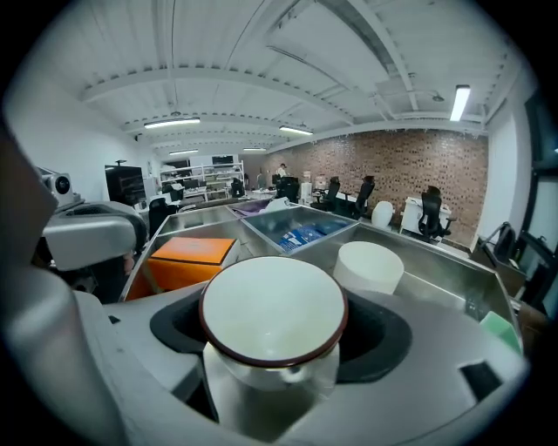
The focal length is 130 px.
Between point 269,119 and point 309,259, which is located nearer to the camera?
point 309,259

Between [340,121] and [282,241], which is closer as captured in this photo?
[282,241]

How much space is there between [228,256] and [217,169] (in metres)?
6.077

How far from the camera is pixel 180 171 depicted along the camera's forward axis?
4.793 meters

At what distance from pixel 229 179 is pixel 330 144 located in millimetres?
4346

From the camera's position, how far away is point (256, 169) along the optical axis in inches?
234.10

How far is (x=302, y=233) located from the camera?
41.1 centimetres

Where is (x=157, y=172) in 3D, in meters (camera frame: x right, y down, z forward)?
(-4.963, -2.092, 4.250)

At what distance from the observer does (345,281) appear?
0.136 metres

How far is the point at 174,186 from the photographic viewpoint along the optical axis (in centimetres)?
334.1

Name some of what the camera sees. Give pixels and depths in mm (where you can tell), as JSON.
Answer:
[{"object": "white mug", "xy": [368, 266], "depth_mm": 132}, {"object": "cart", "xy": [441, 261]}, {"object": "white cup", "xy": [271, 300]}]

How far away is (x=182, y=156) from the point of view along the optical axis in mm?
4585

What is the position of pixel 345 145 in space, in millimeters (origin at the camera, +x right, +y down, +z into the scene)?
(2150, -2337, 3401)

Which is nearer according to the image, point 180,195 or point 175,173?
point 180,195

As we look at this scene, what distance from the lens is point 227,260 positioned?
0.203m

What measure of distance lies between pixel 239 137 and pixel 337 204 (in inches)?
164.72

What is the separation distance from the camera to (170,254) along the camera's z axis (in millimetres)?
193

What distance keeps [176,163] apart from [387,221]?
779.2cm
